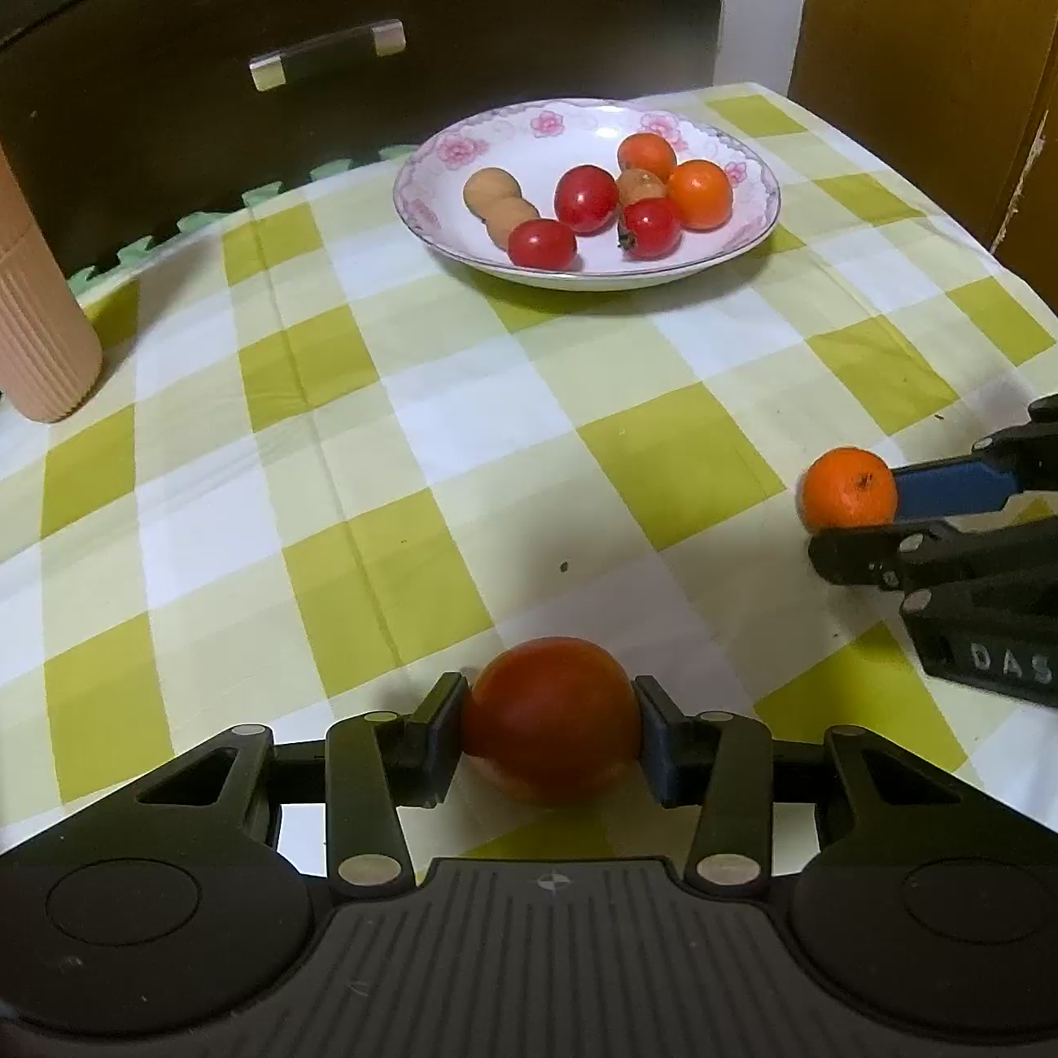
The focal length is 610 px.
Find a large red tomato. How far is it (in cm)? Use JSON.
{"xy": [549, 723], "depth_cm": 12.3}
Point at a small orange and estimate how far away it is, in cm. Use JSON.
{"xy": [847, 486], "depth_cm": 17.4}
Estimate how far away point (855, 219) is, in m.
0.284
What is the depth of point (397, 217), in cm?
28.4
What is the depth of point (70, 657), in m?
0.169
